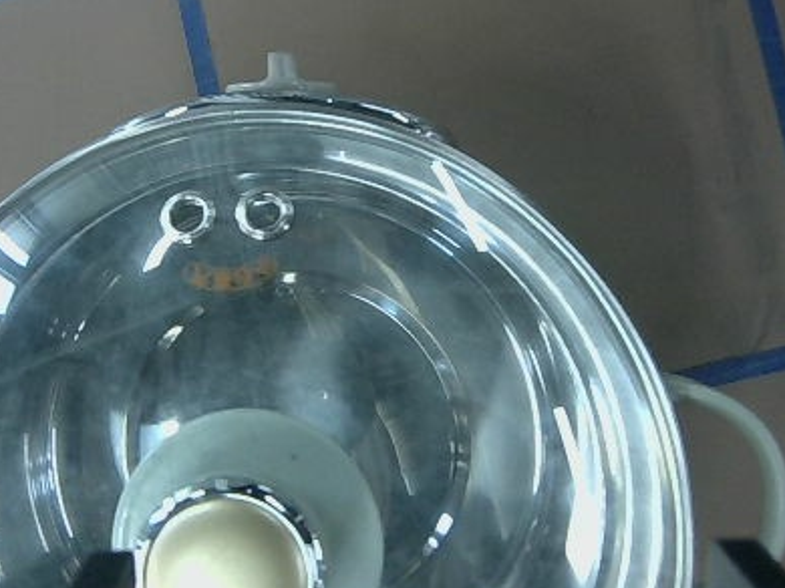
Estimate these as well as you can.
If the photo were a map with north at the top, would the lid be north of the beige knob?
Yes.
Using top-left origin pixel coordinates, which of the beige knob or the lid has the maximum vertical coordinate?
The beige knob.
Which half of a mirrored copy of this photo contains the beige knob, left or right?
Right.
